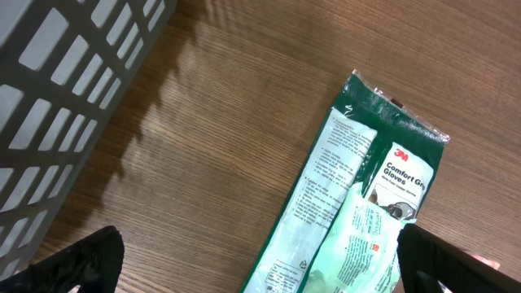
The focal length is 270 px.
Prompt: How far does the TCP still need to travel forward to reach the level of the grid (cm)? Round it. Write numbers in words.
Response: Seven centimetres

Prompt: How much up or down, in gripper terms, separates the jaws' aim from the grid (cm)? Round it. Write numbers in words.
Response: Up by six centimetres

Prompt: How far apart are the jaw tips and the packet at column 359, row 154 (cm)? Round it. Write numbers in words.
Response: Twenty centimetres

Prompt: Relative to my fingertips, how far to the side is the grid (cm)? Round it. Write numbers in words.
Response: Left by nine centimetres

